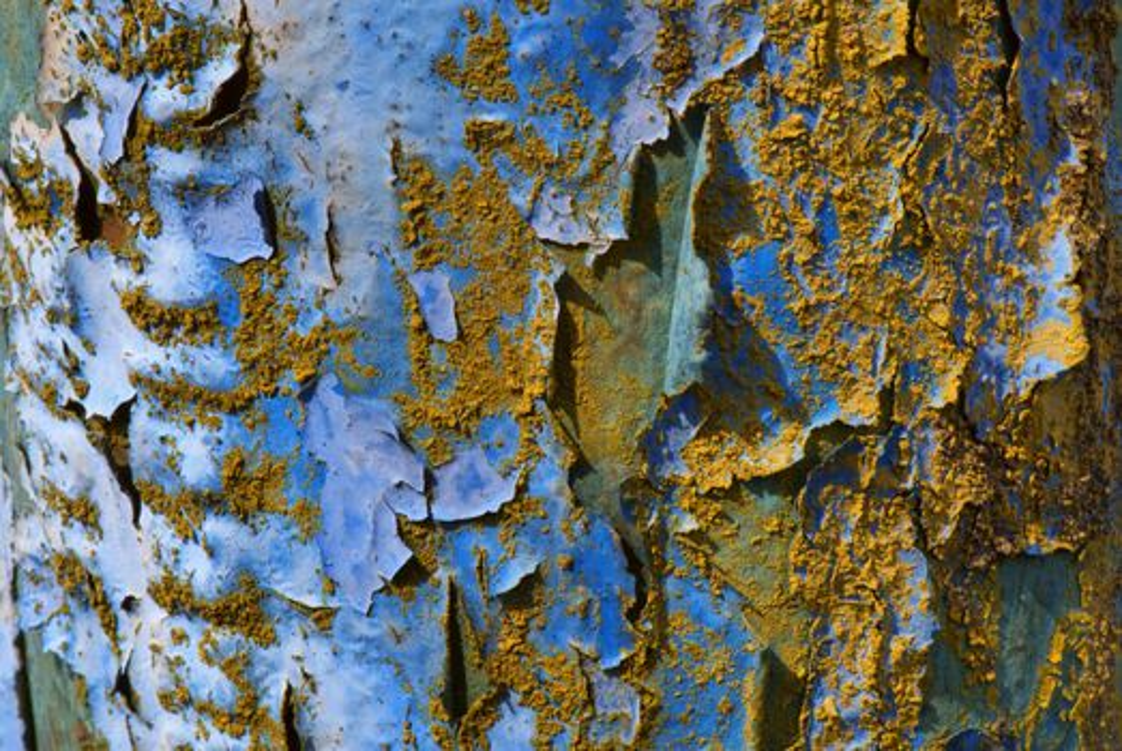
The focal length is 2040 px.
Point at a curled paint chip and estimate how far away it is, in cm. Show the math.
Location: (361, 490)
Endpoints: (333, 376), (367, 606)
Span in the image = √((367 − 333)² + (606 − 376)²) = 232 px
Actual span ≈ 3.1 cm
Depth = focal length × actual span ÷ span in the image = 2040 × 3.1 ÷ 232 = 27.3 cm
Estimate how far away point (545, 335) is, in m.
0.27
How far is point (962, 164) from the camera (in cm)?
27.0
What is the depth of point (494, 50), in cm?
26.1
